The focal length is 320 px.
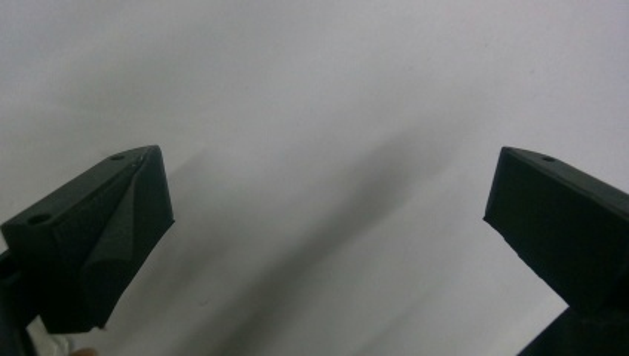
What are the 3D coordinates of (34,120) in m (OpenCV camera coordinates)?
(-0.081, -0.017, 0.092)

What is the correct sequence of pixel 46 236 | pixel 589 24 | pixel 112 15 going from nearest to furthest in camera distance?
pixel 46 236
pixel 112 15
pixel 589 24

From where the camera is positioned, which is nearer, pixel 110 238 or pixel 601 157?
pixel 110 238

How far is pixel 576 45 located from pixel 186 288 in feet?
0.58

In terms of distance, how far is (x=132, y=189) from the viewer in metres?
0.07

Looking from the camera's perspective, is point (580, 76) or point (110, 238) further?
point (580, 76)

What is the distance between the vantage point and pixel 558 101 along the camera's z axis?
0.433 ft

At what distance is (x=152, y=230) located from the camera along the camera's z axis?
0.254ft

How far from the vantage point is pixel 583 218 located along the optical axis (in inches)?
2.59

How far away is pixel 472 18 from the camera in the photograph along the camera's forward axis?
0.389 ft

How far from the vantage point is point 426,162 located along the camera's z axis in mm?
122

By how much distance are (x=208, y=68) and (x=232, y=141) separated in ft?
0.08

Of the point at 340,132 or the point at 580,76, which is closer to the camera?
the point at 340,132

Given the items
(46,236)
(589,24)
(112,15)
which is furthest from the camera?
(589,24)

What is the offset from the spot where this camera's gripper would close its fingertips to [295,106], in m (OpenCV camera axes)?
(-0.011, -0.020, 0.000)

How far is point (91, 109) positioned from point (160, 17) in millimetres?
34

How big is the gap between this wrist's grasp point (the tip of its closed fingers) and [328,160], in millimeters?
6

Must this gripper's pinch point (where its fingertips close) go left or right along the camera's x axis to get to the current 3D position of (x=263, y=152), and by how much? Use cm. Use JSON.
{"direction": "left", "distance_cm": 2.2}

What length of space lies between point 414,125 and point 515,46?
0.05 meters

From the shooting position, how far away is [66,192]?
61mm

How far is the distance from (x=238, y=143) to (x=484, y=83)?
95 mm

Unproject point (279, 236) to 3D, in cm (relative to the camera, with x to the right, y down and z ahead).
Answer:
(-1.2, 2.0, 11.3)

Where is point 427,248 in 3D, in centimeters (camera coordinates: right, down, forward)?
(4.5, 2.8, 12.7)

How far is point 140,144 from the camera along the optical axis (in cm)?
9.9

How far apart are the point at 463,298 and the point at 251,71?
12.2 cm

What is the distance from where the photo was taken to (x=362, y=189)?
0.385 feet

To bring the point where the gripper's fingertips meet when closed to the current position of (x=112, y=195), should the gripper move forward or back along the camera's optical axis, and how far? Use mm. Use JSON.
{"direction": "back", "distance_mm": 44}
